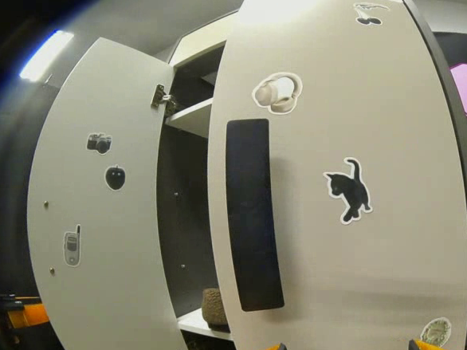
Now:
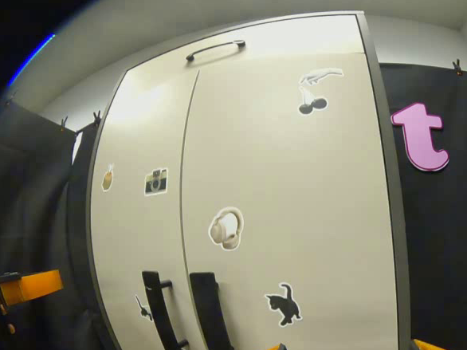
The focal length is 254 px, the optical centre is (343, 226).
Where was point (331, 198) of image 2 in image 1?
[403, 75]
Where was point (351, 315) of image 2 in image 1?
[437, 206]
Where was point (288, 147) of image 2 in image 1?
[351, 38]
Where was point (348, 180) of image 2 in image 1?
[418, 62]
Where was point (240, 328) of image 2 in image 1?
[285, 225]
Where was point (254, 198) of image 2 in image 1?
[316, 75]
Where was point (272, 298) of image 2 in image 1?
[334, 180]
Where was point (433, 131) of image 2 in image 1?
out of view
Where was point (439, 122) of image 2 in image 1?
out of view
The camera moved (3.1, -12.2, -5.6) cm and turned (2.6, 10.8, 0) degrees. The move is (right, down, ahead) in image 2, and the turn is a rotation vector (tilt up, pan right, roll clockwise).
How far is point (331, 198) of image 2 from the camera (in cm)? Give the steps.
Same point in image 1: (403, 75)
Lens distortion: too large to triangulate
Depth ≈ 27.1 cm
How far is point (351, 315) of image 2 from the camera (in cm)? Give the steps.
Same point in image 1: (437, 206)
Lens distortion: too large to triangulate
Depth ≈ 26.8 cm
